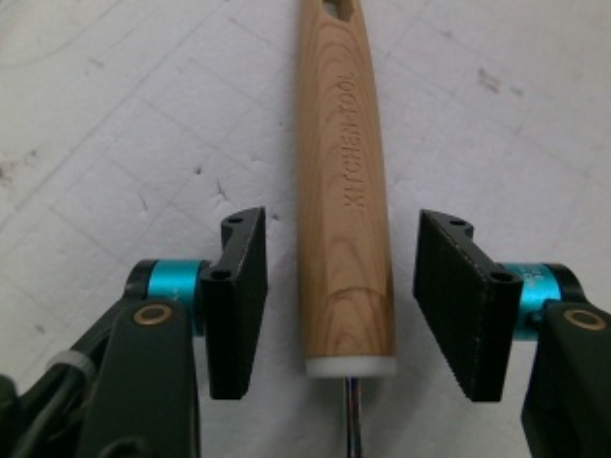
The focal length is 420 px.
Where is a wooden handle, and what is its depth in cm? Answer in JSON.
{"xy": [346, 301], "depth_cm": 8.9}
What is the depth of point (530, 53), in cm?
14.0
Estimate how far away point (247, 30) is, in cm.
13.3
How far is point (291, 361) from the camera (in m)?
0.104
